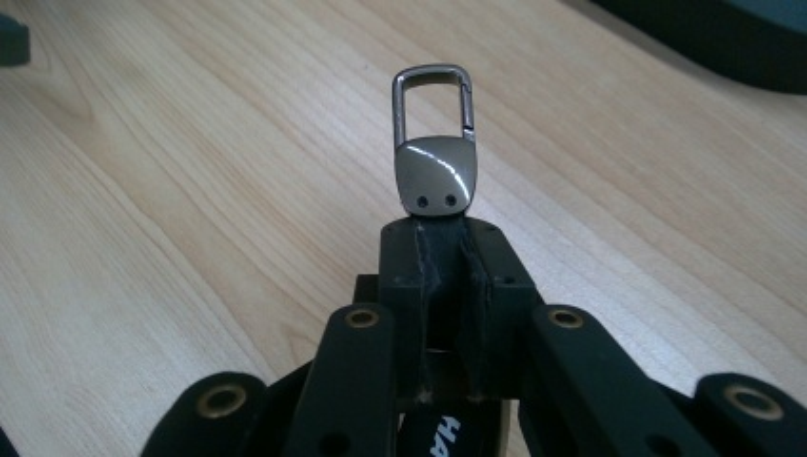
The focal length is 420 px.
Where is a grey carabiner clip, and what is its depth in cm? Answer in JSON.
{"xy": [434, 158], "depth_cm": 8.1}
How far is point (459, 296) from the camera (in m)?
0.085
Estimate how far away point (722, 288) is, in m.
0.154
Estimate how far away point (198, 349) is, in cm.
15.8
